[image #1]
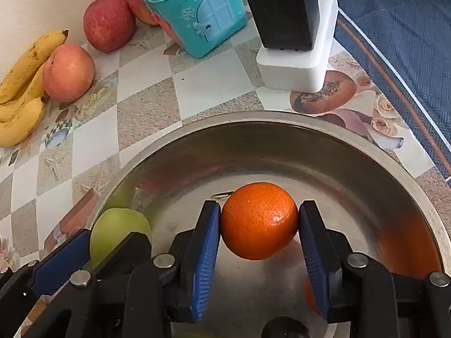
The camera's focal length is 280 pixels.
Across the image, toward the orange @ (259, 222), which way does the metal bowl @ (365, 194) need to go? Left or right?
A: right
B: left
B
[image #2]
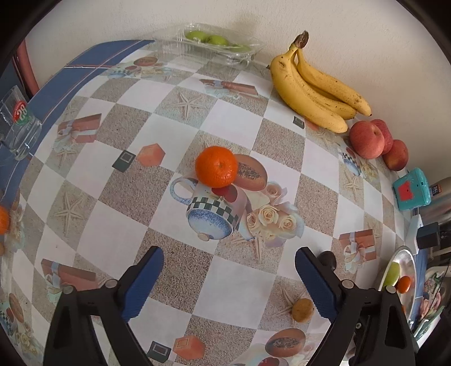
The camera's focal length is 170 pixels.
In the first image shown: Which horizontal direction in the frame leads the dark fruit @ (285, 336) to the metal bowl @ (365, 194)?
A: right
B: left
A
